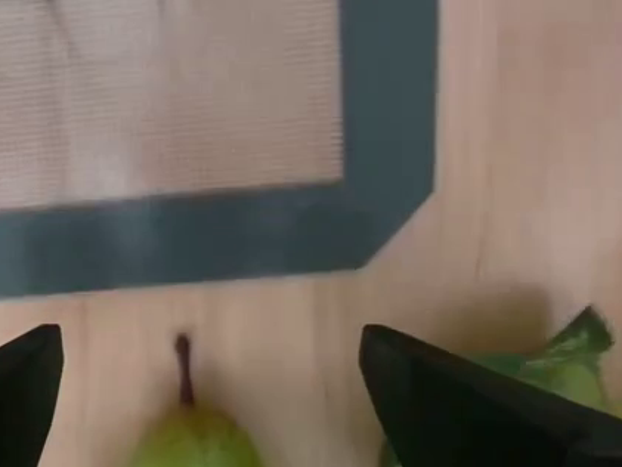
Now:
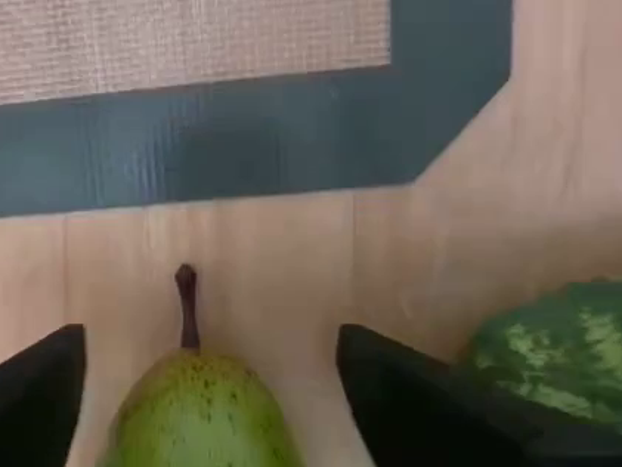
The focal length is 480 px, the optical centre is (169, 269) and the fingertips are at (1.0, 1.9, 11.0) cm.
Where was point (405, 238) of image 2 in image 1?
[356, 311]
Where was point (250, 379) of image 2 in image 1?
[235, 433]
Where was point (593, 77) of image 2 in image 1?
[497, 191]
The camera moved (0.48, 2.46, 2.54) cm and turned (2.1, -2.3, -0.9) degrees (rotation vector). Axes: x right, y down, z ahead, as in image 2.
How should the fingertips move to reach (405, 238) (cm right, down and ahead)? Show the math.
Match in image 1: (356, 311)
Lens distortion: small
Corrected for the turn = (356, 311) rotated by (-2.1, 2.3, 0.9) degrees = (379, 333)
Shift in y = 333 − 238 = 95 px
Pixels from centre = 333 − 269 = 64 px
Depth = (focal length × move down − pixels from centre × move ahead) / shift = (480 × 2.46 − 64 × 2.54) / 95 = (1180.8 − 162.56) / 95 = 1018.24 / 95 = 10.7 cm
Right of the camera = (x − centre x) × depth / focal length = (405 − 169) × 10.7 / 480 = 5.3 cm
Down from the camera = (y − centre y) × depth / focal length = (238 − 269) × 10.7 / 480 = -0.7 cm
Offset = (right, down, depth) − fingertips = (5.3, -0.7, 10.7) − (1.0, 1.9, 11.0) = (4.3, -2.6, -0.3) cm
Would closing now pinch that exact spot? no
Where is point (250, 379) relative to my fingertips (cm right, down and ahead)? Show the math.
Match in image 1: (235, 433)
Lens distortion: small
Corrected for the turn = (235, 433) rotated by (-2.1, 2.3, 0.9) degrees = (253, 455)
Shift in y = 455 − 379 = 76 px
Pixels from centre = 455 − 269 = 186 px
Depth = (focal length × move down − pixels from centre × move ahead) / shift = (480 × 2.46 − 186 × 2.54) / 76 = (1180.8 − 472.44) / 76 = 708.36 / 76 = 9.3 cm
Right of the camera = (x − centre x) × depth / focal length = (250 − 169) × 9.3 / 480 = 1.6 cm
Down from the camera = (y − centre y) × depth / focal length = (379 − 269) × 9.3 / 480 = 2.1 cm
Offset = (right, down, depth) − fingertips = (1.6, 2.1, 9.3) − (1.0, 1.9, 11.0) = (0.6, 0.2, -1.7) cm
Would closing now pinch that exact spot? yes
